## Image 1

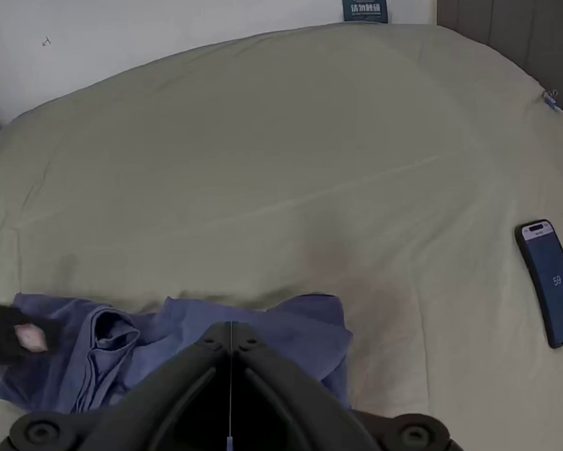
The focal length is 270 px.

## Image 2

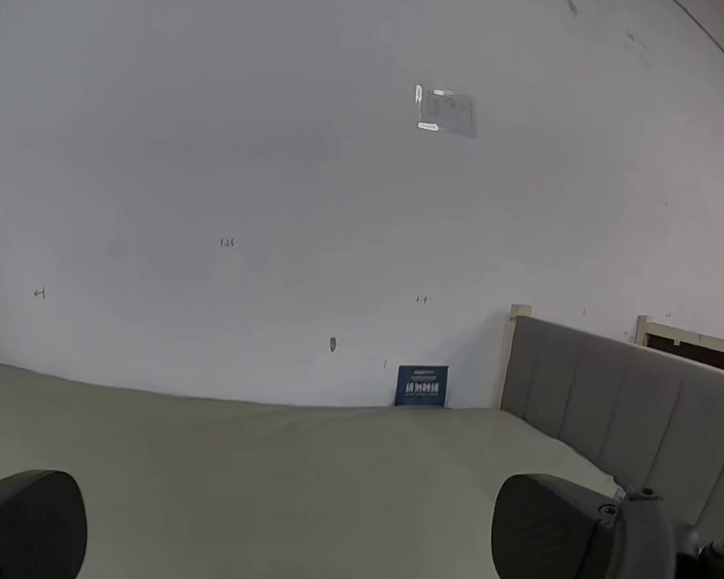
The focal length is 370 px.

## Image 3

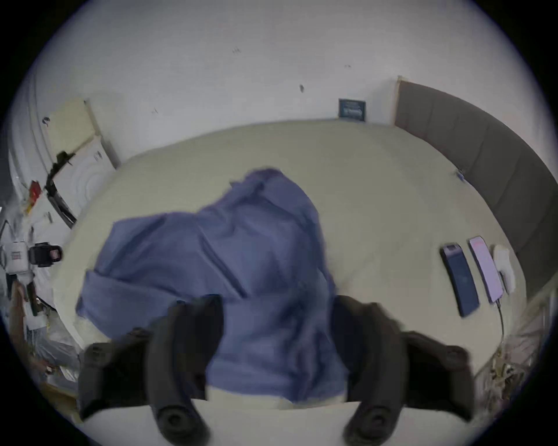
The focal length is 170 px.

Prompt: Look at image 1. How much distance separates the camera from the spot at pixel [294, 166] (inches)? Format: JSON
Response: {"answer_in": 13.7}

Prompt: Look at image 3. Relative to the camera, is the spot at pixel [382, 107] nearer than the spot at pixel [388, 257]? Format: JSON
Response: {"answer": false}

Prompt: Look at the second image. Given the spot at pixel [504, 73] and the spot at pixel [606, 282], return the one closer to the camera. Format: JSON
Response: {"answer": "spot at pixel [504, 73]"}

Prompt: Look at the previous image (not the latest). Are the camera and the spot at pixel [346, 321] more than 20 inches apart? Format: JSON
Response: {"answer": true}

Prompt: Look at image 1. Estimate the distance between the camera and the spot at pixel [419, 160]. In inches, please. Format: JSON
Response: {"answer_in": 13.0}

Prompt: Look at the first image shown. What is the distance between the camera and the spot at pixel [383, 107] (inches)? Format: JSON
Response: {"answer_in": 16.0}

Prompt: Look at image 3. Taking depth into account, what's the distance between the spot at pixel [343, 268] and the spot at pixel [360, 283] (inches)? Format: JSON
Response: {"answer_in": 1.5}

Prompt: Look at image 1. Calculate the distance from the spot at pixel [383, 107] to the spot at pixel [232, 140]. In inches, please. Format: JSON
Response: {"answer_in": 10.0}

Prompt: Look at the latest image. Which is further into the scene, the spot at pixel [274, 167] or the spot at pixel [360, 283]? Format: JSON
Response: {"answer": "spot at pixel [274, 167]"}

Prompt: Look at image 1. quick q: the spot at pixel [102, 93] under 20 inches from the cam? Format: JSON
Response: {"answer": false}

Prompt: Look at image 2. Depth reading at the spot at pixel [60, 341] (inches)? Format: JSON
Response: {"answer_in": 35.0}

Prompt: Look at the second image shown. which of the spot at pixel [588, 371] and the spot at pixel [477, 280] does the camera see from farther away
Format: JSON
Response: {"answer": "spot at pixel [477, 280]"}

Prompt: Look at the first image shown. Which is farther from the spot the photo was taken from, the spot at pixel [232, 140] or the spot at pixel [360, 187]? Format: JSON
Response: {"answer": "spot at pixel [232, 140]"}

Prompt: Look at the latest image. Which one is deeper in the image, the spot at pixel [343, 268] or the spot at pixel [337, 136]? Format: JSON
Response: {"answer": "spot at pixel [337, 136]"}

